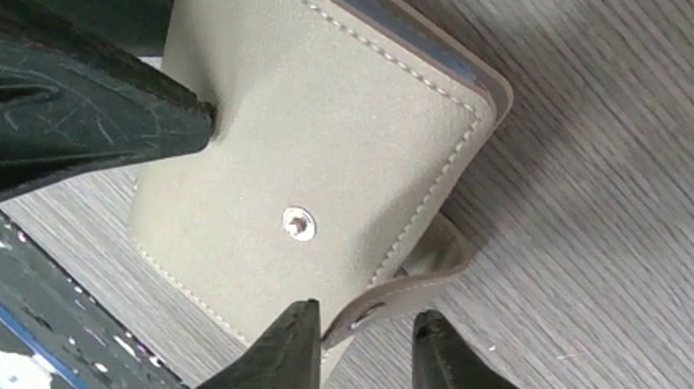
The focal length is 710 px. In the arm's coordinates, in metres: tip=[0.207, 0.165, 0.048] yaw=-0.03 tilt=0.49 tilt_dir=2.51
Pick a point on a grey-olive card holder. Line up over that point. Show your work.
Grey-olive card holder: pixel (323, 144)
Spot straight below the gripper: (375, 303)
Error right in the image ~ -0.016 m
Error up in the image ~ 0.032 m
Image right, in the arm's axes = (cos(yaw), sin(yaw)) = (cos(-0.03), sin(-0.03)) = (1.000, -0.030)
Image up, in the arm's axes = (-sin(yaw), cos(yaw)) = (0.030, 1.000)
Move = error right * image right + error up * image up = -0.016 * (1.000, -0.030) + 0.032 * (0.030, 1.000) = (-0.015, 0.032) m
New position = tip + move = (0.207, 0.165) + (-0.015, 0.032) = (0.192, 0.197) m
Distance to move = sqrt((-0.015)**2 + 0.032**2) = 0.035 m
Lined up already (within 0.02 m)? 0.035 >= 0.02, so no
